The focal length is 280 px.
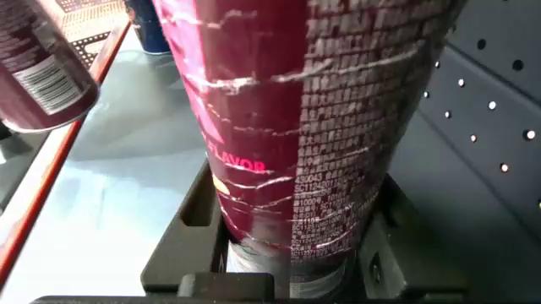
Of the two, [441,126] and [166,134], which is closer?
[441,126]

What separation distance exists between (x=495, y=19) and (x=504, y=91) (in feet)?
0.128

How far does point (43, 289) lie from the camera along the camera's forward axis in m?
0.165

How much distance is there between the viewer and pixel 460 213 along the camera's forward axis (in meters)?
0.169

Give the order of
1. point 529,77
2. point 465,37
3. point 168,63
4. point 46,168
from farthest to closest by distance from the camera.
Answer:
point 168,63 > point 46,168 > point 465,37 > point 529,77

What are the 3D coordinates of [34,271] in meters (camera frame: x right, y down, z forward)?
(-0.146, 0.076, 0.172)

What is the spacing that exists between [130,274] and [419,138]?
225 millimetres

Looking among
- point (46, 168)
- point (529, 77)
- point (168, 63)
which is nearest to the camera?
point (529, 77)

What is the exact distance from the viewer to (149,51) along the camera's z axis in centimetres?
36.7

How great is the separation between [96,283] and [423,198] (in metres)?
0.210

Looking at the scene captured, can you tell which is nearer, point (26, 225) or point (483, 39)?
point (483, 39)

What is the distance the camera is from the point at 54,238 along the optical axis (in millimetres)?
187

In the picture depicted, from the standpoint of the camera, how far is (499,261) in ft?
0.475

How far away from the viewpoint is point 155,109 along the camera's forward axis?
0.280 meters

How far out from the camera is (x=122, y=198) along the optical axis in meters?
0.205

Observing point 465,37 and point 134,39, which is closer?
point 465,37

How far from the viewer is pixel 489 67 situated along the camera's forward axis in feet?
0.504

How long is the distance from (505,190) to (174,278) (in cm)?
17.9

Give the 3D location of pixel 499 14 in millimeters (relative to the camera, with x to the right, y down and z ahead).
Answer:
(121, -71, 144)

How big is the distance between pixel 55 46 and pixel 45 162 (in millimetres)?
98

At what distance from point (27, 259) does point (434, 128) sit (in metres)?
0.295

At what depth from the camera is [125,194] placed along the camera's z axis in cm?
20.8

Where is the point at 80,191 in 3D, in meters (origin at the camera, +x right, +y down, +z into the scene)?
(-0.146, 0.032, 0.214)
